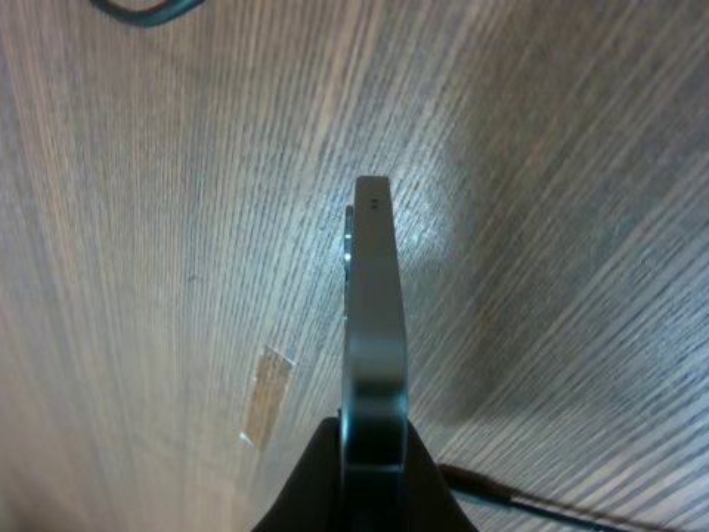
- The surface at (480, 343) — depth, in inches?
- 6.4 in
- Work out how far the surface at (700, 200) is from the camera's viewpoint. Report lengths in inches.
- 4.3 in
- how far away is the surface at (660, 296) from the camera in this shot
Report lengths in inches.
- 4.9 in
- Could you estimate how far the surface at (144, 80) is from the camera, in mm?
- 173 mm
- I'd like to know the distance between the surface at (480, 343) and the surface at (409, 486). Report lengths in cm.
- 10.2 cm
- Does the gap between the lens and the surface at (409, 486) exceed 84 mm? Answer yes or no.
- no
